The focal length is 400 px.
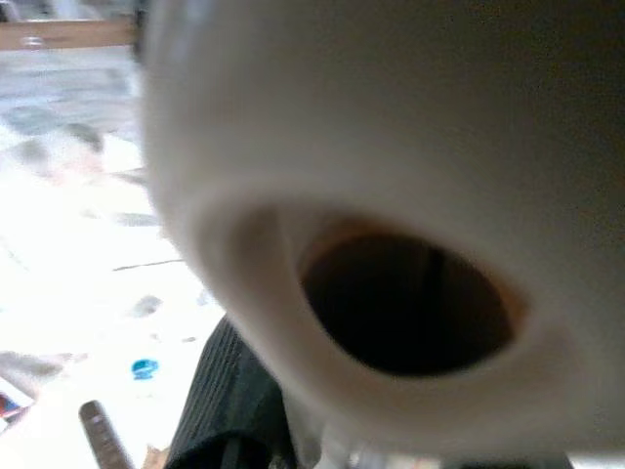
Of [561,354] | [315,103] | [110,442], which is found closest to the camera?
[561,354]

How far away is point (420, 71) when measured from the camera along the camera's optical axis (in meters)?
0.078

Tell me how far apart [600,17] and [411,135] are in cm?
3.5

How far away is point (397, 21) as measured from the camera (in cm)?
8.4

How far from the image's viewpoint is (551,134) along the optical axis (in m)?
0.065

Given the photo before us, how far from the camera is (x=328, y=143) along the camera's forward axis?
0.289ft

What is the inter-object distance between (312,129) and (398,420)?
0.063 m

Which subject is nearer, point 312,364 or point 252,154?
point 312,364

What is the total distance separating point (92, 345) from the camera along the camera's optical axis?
0.847 metres

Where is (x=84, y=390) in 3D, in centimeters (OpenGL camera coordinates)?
(-46.1, -30.7, -77.8)

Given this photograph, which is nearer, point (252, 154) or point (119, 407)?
point (252, 154)

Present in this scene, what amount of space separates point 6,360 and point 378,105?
1013 mm

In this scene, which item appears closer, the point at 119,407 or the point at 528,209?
the point at 528,209

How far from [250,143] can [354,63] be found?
3.5 centimetres

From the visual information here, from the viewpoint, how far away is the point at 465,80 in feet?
0.240

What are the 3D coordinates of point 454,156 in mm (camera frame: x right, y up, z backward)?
(24, 14, -71)

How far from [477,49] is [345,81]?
0.027m

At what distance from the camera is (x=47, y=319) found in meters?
0.879

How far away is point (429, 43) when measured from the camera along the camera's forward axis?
7.8 centimetres

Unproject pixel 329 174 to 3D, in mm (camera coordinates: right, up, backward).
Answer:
(2, 12, -84)

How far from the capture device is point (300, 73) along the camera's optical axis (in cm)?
9.7

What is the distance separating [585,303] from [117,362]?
92.9 cm

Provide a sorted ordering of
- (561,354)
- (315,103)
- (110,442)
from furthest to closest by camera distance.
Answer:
(110,442), (315,103), (561,354)
